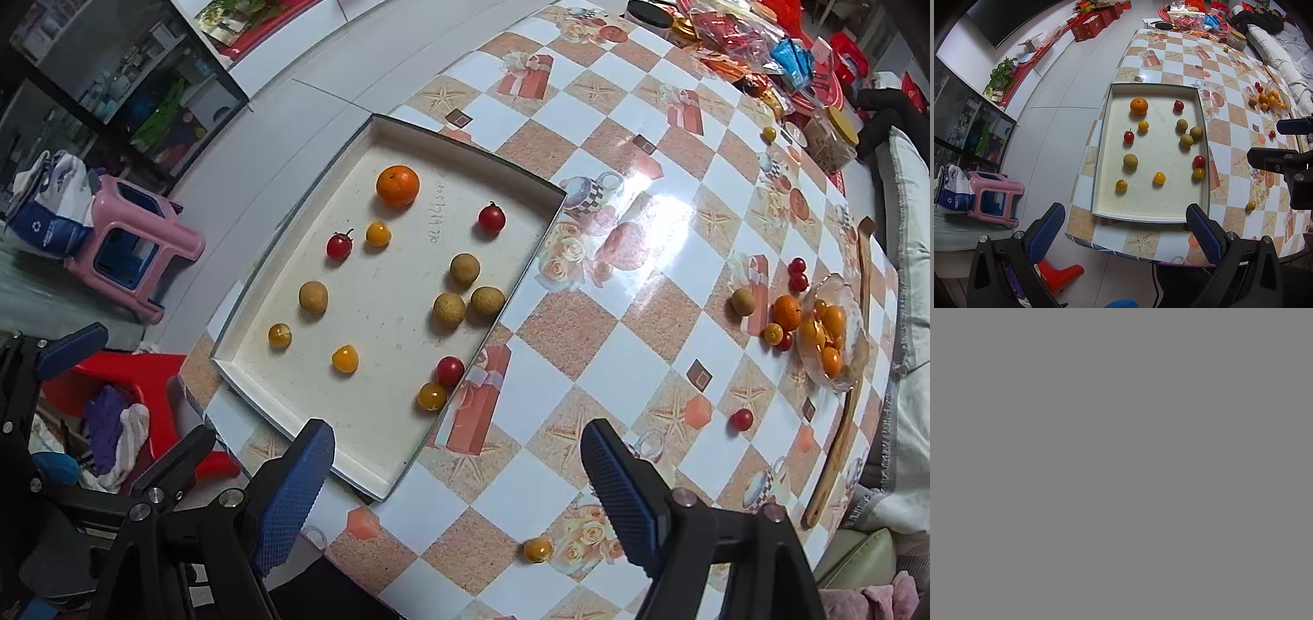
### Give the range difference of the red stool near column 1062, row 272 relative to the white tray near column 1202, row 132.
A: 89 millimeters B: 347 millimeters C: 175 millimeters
B

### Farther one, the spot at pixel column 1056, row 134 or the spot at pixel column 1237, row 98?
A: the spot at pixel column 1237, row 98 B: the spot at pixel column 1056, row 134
B

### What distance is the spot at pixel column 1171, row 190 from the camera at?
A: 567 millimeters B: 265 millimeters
B

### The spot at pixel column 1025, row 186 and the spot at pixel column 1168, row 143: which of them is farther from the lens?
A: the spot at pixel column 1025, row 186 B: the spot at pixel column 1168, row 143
A

